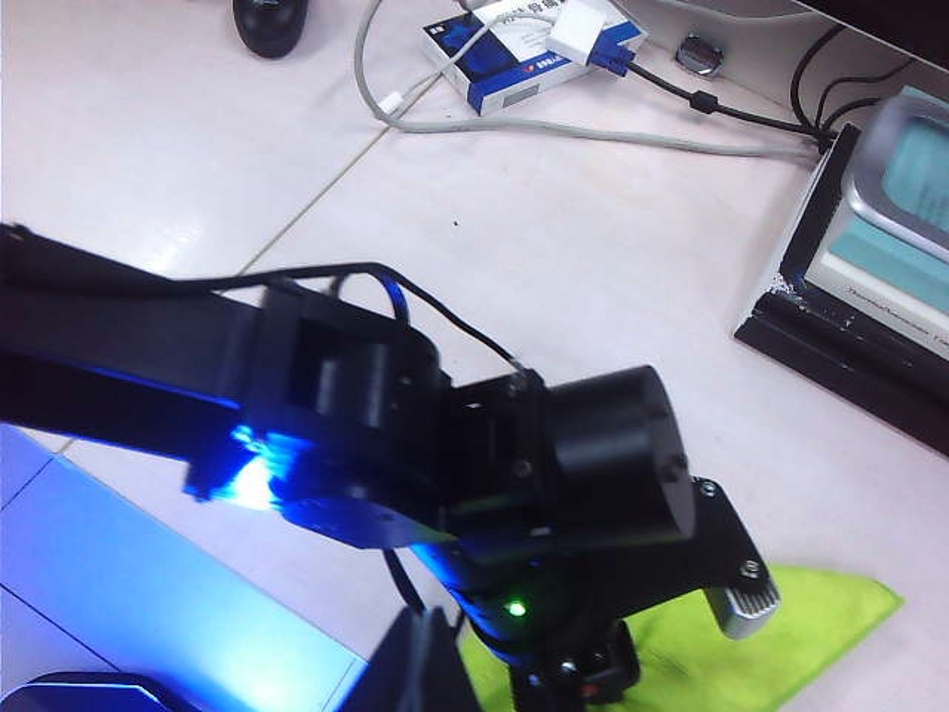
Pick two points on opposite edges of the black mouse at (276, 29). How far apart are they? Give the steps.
Actual size ≈ 5.2 cm
Opposite edges: (237, 29), (301, 29)
Size in the image = 301 − 237 = 64 px
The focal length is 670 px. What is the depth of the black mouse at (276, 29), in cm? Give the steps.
Depth = focal length × actual size ÷ size in the image = 670 × 5.2 ÷ 64 = 54.4 cm
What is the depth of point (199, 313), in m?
0.188
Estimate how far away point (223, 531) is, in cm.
39.2
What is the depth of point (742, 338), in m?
0.501
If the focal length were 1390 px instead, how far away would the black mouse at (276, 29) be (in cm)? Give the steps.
Depth = focal length × actual size ÷ size in the image = 1390 × 5.2 ÷ 64 = 112.9 cm
